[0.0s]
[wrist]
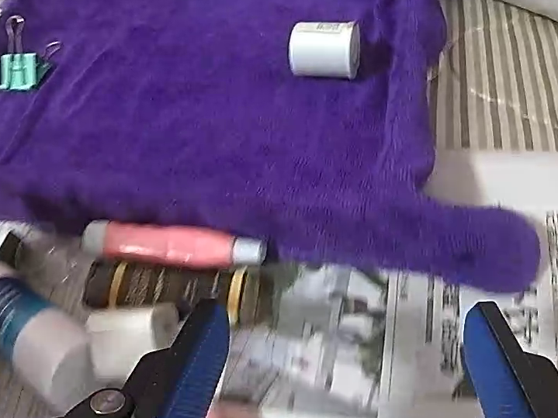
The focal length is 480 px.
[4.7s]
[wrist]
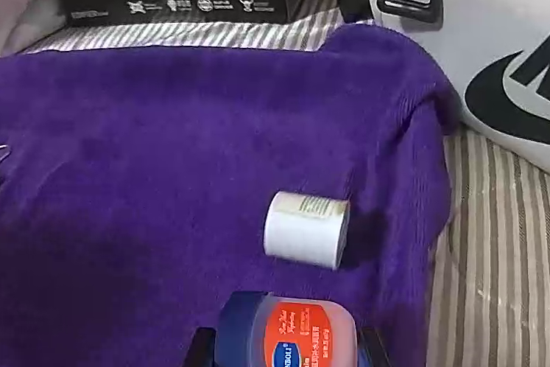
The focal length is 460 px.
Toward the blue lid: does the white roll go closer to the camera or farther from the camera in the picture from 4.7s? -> Closer.
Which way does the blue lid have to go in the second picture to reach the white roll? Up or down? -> Up.
